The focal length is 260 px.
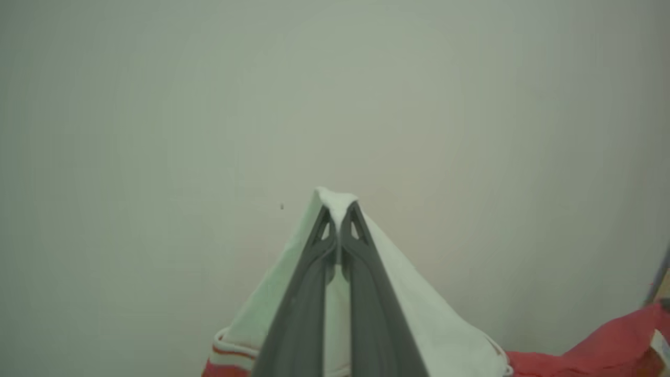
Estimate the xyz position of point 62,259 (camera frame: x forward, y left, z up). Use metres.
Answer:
(0.272, 0.309, -0.067)

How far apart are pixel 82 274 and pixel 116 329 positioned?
0.264 feet

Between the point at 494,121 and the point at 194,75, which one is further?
the point at 494,121

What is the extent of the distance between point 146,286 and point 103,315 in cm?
6.0

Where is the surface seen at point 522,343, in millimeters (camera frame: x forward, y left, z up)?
(591, -456, -347)

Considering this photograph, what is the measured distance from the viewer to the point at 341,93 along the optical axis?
340 mm

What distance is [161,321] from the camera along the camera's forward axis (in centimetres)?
31.8

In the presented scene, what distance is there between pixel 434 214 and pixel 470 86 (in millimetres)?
224

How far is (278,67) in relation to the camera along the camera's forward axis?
326mm

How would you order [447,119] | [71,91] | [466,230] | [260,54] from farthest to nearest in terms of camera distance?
[466,230] → [447,119] → [260,54] → [71,91]

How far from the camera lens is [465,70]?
0.410m

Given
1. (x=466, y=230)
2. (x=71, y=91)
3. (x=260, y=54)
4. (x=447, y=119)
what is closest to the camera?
(x=71, y=91)

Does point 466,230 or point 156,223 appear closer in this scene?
point 156,223

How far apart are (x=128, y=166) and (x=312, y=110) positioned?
0.225 metres

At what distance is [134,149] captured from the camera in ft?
0.912

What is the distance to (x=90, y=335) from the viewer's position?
0.963 feet

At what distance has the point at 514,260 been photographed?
1.735 ft

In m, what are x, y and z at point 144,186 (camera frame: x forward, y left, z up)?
(0.287, 0.219, 0.017)

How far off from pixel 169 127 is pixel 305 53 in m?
0.200

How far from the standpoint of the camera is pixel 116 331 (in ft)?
0.993

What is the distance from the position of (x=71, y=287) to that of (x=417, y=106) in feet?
1.658

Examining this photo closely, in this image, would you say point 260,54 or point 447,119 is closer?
point 260,54

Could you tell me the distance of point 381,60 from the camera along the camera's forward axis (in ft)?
1.189
